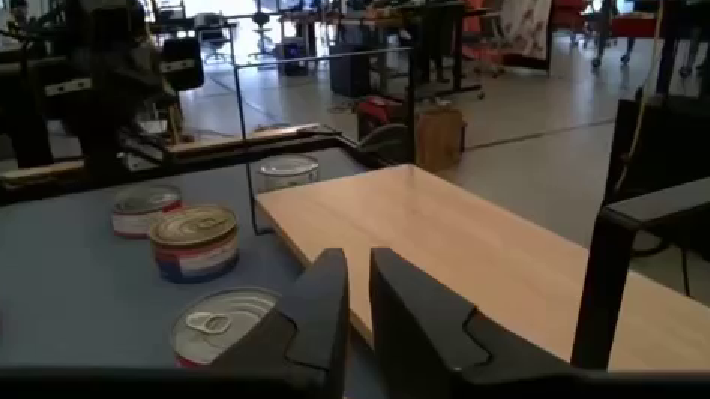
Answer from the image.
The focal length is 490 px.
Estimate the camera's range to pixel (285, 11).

4045 millimeters

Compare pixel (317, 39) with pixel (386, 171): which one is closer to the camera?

Pixel (386, 171)

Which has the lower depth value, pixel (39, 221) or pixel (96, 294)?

Pixel (96, 294)

